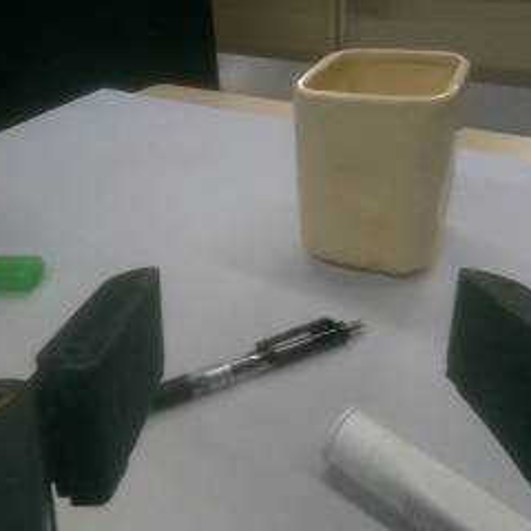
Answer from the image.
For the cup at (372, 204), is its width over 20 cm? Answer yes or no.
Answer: No.
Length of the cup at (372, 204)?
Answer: Around 13.5 cm long.
